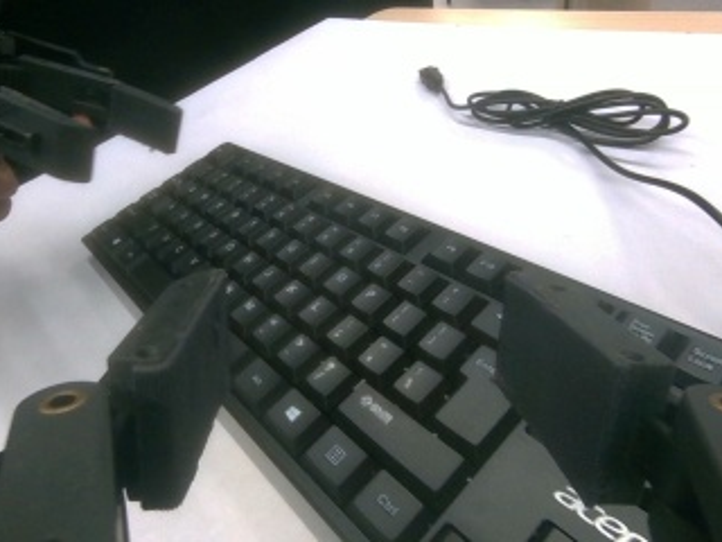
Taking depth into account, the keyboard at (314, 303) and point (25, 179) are 384 mm apart.
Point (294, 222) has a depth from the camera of 265 mm.
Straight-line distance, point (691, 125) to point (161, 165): 370 mm.
